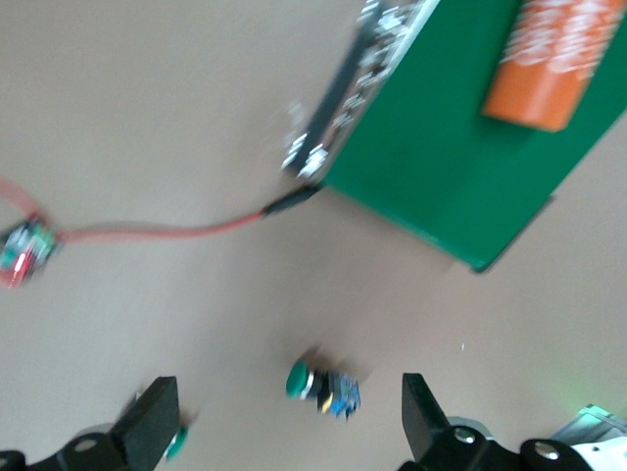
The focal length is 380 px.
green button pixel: column 324, row 384
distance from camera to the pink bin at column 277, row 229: Not in this picture
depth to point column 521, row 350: 431 mm
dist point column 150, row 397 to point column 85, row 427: 435 mm
